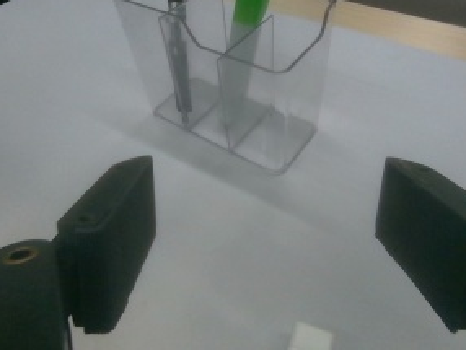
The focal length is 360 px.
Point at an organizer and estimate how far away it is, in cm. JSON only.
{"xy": [233, 85], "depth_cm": 20.8}
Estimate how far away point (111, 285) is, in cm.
6.8
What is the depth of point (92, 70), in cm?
34.6
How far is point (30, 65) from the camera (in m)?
0.36
